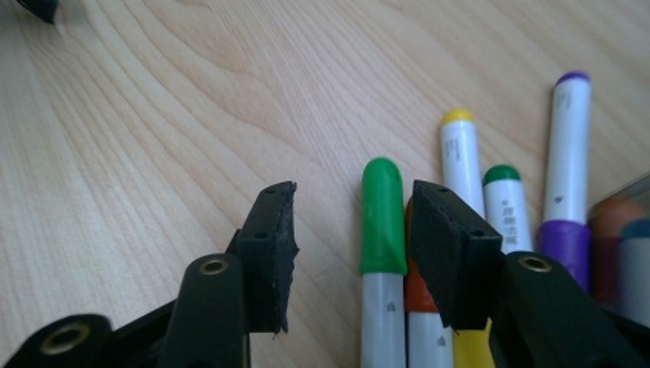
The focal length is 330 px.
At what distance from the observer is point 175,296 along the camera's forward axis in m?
0.118

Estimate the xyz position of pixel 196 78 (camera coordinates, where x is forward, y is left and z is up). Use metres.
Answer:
(0.157, 0.060, 0.050)

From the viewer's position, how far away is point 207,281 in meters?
0.062

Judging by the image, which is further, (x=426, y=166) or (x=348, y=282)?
(x=426, y=166)

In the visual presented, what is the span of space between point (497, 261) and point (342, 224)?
0.073m

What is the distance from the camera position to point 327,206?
13.9 centimetres

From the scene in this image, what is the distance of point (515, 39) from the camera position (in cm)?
19.2

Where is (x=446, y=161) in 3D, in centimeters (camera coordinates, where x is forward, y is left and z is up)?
(14.2, -5.2, 1.0)

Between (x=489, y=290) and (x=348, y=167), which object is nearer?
(x=489, y=290)

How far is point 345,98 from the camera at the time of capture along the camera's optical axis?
161 millimetres

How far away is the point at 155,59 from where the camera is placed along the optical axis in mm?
159

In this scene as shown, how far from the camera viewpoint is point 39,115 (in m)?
0.141

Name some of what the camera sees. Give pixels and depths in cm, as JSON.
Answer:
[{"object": "green-capped white marker", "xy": [380, 253], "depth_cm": 11.7}]

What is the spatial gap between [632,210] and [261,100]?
15.5 cm

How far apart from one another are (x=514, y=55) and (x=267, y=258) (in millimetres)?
188

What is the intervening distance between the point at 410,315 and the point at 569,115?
0.411 feet

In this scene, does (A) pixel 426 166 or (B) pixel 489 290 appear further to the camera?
(A) pixel 426 166

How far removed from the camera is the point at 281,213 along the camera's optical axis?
0.081 meters
